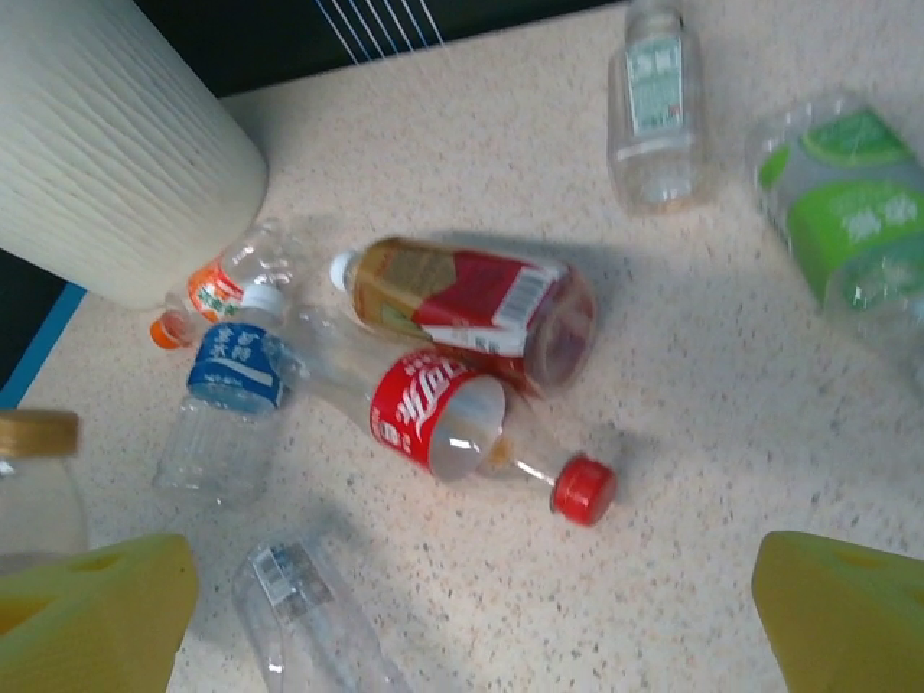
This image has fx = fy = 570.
Which is nearer to bumping into the top border of the picture: the bottle near (514, 316) or the red cap near (585, 487)?
the bottle
Turn the image a quarter turn counterclockwise. Which of the bottle near (514, 316) or the red cap near (585, 487) would then be further right?
the red cap
